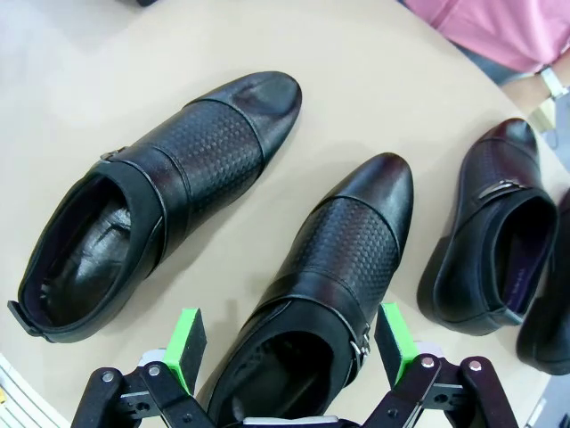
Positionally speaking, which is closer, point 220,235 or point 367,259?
point 367,259

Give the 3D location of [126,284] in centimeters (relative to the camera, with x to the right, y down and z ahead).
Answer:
(-9.0, 3.6, 16.7)

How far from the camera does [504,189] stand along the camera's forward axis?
0.720ft

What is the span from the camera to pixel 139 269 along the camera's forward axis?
171 millimetres

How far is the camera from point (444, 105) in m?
0.312

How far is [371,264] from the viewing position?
0.676 ft

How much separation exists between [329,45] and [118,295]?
0.977 ft

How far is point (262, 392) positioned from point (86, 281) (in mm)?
134

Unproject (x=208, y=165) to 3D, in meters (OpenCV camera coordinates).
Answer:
(-0.049, -0.035, 0.203)

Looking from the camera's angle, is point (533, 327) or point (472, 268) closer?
point (472, 268)

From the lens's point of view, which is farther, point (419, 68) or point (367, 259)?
point (419, 68)

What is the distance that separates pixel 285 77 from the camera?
254 mm

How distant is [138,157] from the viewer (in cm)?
17.3

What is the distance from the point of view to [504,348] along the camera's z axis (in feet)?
0.918

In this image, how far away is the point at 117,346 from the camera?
0.229m

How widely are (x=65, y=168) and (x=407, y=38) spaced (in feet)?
1.274

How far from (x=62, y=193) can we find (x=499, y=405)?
0.321 metres

